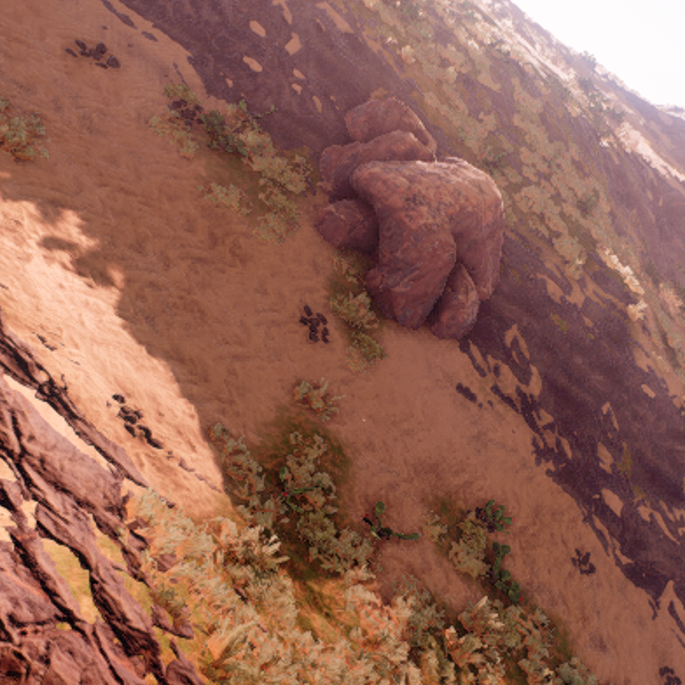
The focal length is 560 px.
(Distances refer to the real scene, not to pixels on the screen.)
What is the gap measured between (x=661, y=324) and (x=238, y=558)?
15.9m

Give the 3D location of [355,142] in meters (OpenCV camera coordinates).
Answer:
(0.40, -4.27, 12.85)

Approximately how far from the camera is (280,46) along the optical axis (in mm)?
13862

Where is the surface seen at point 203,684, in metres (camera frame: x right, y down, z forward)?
(-0.82, 2.06, 3.31)

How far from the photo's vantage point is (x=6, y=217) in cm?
676

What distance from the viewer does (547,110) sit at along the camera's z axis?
20.2 m

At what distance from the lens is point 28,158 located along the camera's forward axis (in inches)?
314

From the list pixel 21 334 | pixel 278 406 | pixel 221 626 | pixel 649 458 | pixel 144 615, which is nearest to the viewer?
pixel 144 615

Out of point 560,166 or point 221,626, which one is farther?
point 560,166

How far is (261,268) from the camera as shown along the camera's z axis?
994cm

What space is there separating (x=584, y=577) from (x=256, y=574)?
25.5 feet

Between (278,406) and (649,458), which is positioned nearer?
(278,406)

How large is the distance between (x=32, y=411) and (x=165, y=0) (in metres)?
11.9

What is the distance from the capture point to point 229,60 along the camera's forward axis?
43.2ft

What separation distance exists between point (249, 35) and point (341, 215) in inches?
196

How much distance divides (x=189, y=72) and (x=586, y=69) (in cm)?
2598

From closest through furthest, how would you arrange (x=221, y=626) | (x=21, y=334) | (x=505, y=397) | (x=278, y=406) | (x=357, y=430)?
(x=221, y=626), (x=21, y=334), (x=278, y=406), (x=357, y=430), (x=505, y=397)

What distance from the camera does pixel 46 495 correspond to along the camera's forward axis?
11.5ft

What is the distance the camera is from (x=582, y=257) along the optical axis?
1542cm

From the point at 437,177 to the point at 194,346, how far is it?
6800 millimetres

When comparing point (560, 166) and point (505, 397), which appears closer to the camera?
point (505, 397)

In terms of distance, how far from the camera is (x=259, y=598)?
462 centimetres

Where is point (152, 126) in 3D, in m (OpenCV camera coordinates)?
(-3.11, -3.59, 10.69)
